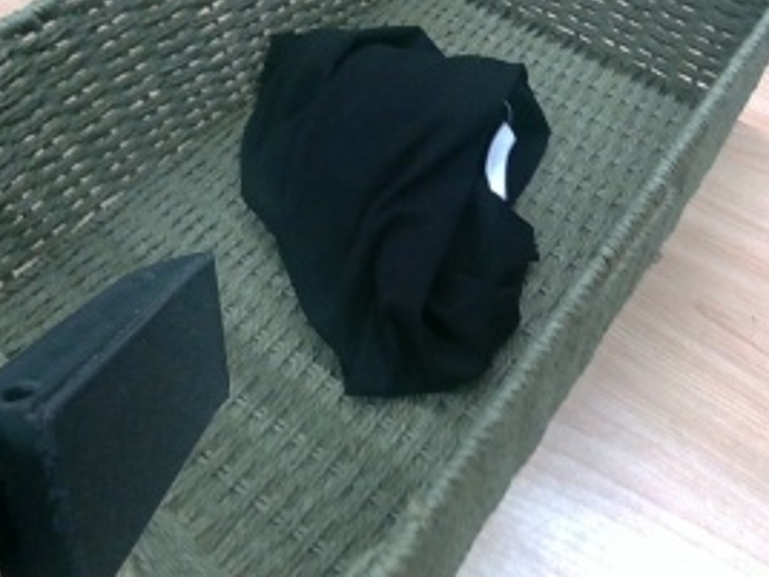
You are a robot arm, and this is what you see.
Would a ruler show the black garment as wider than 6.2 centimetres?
Yes.
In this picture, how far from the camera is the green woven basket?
Approx. 30.0 centimetres.
